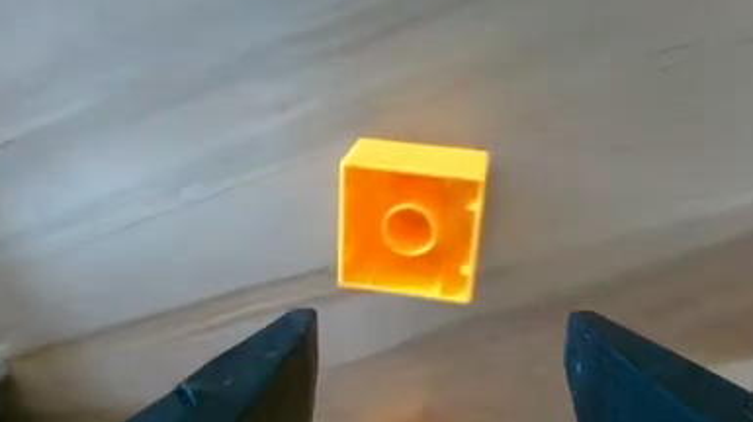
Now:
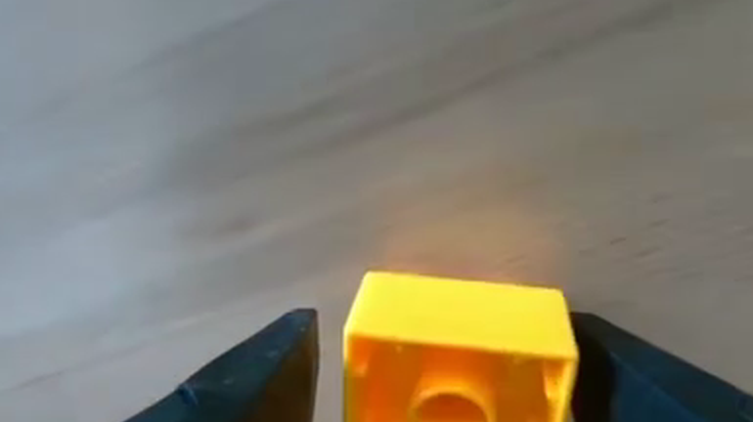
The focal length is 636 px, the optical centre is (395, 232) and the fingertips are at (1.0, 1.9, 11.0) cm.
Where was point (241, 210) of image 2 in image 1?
[282, 96]
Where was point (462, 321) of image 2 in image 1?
[420, 162]
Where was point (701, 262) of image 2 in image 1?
[585, 136]
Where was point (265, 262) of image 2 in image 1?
[297, 133]
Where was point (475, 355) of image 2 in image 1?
[425, 181]
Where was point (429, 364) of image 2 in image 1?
[395, 187]
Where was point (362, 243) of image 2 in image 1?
[363, 120]
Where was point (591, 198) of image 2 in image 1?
[512, 90]
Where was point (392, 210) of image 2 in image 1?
[382, 96]
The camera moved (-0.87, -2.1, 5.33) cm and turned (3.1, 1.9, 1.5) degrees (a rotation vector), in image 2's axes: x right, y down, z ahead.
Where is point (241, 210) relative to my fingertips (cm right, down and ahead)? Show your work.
Same point in image 1: (282, 96)
Lens distortion: small
Corrected for the turn = (282, 96) rotated by (-3.1, -1.9, -1.5) degrees = (258, 134)
Parallax in y = 134 - 210 = -76 px
Pixels from centre = 134 - 232 = -98 px
Depth = (focal length * move down - pixels from centre * move ahead) / parallax = (636 * (-2.1) - (-98) * 5.33) / (-76) = (-1335.6 - (-522.34)) / (-76) = -813.26 / (-76) = 10.7 cm
Right of the camera = (x - centre x) * depth / focal length = (241 - 395) * 10.7 / 636 = -2.6 cm
Down from the camera = (y - centre y) * depth / focal length = (210 - 232) * 10.7 / 636 = -0.4 cm
Offset = (right, down, depth) - fingertips = (-2.6, -0.4, 10.7) - (1.0, 1.9, 11.0) = (-3.6, -2.3, -0.3) cm
If I closed now, would that point be between the fingertips? no
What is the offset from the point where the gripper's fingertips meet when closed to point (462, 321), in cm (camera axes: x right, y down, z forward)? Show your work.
Same point in image 1: (420, 162)
Lens distortion: small
Corrected for the turn = (420, 162) rotated by (-3.1, -1.9, -1.5) degrees = (397, 196)
Parallax in y = 196 - 321 = -125 px
Pixels from centre = 196 - 232 = -36 px
Depth = (focal length * move down - pixels from centre * move ahead) / parallax = (636 * (-2.1) - (-36) * 5.33) / (-125) = (-1335.6 - (-191.88)) / (-125) = -1143.72 / (-125) = 9.1 cm
Right of the camera = (x - centre x) * depth / focal length = (462 - 395) * 9.1 / 636 = 1.0 cm
Down from the camera = (y - centre y) * depth / focal length = (321 - 232) * 9.1 / 636 = 1.3 cm
Offset = (right, down, depth) - fingertips = (1.0, 1.3, 9.1) - (1.0, 1.9, 11.0) = (0.0, -0.6, -1.9) cm
If I closed now, would that point be between the fingertips? maybe
